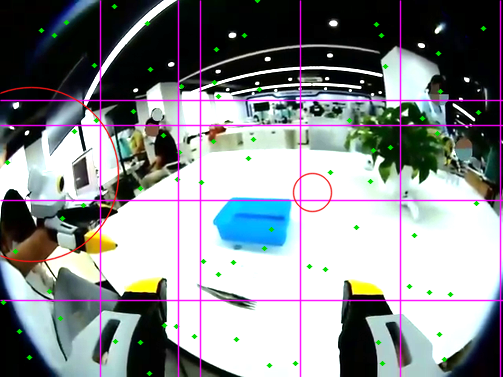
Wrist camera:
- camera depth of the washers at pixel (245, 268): 31cm
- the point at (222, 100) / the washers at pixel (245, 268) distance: 620cm
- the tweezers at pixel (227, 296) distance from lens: 26cm
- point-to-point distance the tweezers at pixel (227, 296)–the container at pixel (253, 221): 22cm
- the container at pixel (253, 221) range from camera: 44cm
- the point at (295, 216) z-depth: 43cm
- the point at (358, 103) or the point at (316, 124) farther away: The point at (358, 103)
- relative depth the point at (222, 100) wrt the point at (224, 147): 188cm
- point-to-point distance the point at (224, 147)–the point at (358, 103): 431cm
